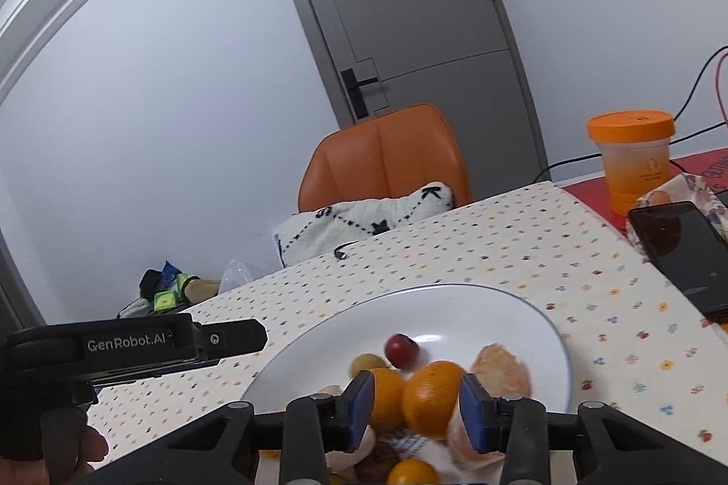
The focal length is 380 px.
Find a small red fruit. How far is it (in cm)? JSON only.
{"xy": [400, 349], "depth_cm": 24.0}
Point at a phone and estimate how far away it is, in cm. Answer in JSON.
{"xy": [681, 242], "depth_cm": 25.4}
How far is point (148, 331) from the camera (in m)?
0.112
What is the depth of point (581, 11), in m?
0.830
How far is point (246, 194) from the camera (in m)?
1.627
